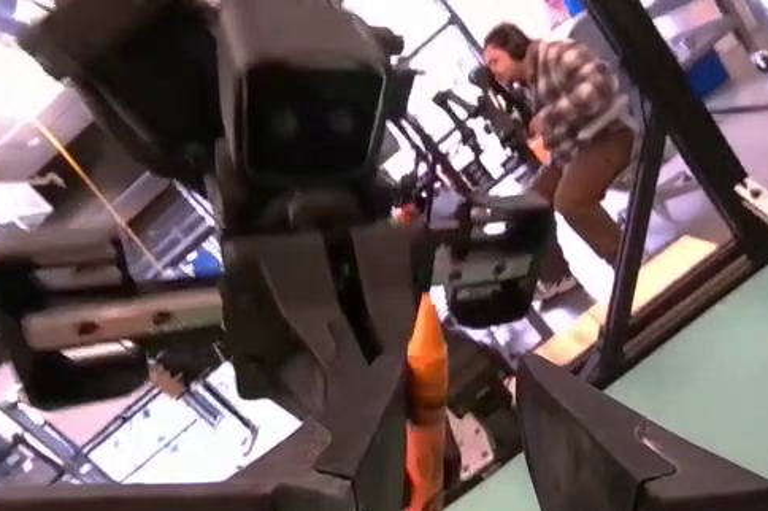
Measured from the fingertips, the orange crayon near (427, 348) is 1 centimeter away.
